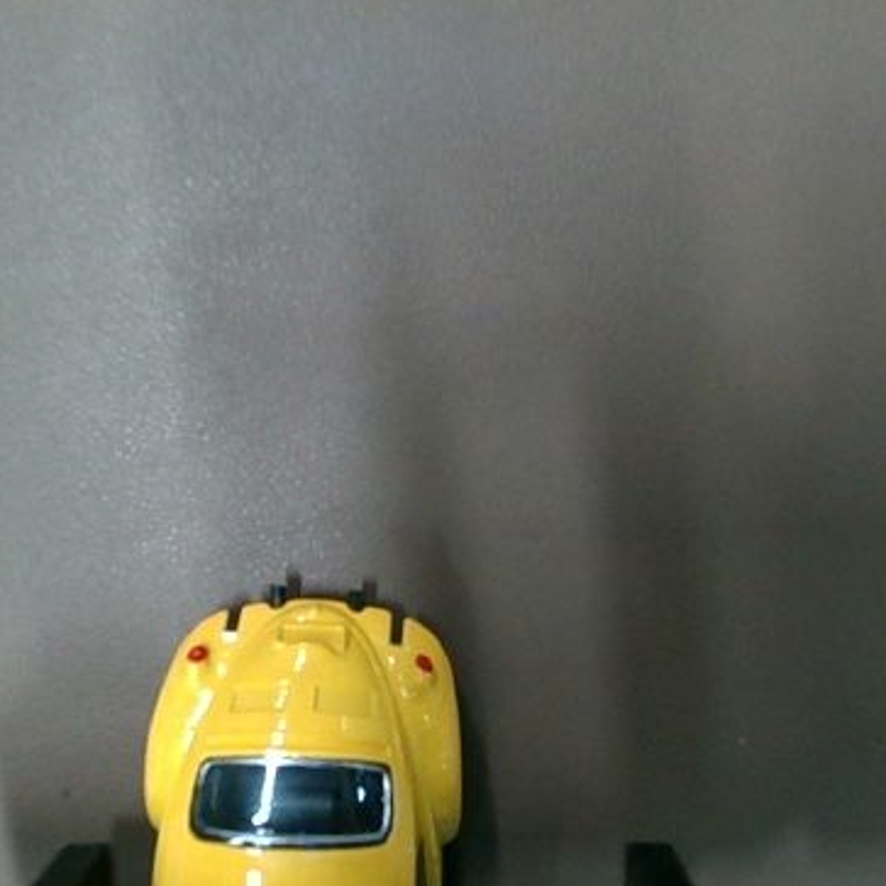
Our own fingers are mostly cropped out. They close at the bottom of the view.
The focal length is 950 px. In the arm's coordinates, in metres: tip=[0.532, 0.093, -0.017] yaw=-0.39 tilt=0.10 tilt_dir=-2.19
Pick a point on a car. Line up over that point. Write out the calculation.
Car: pixel (296, 865)
Spot straight below the gripper: (370, 868)
Error right in the image ≈ -0.005 m
Error up in the image ≈ 0.027 m
Image right, in the arm's axes = (cos(yaw), sin(yaw)) = (cos(-0.39), sin(-0.39)) = (0.925, -0.380)
Image up, in the arm's axes = (-sin(yaw), cos(yaw)) = (0.380, 0.925)
Move = error right × image right + error up × image up = -0.005 × (0.925, -0.380) + 0.027 × (0.380, 0.925) = (0.006, 0.027) m
Target = tip + move = (0.532, 0.093) + (0.006, 0.027) = (0.538, 0.120) m
Length of the move = √(0.006² + 0.027²) = 0.028 m
Lined up already (within 0.02 m)? 0.028 ≥ 0.02, so no
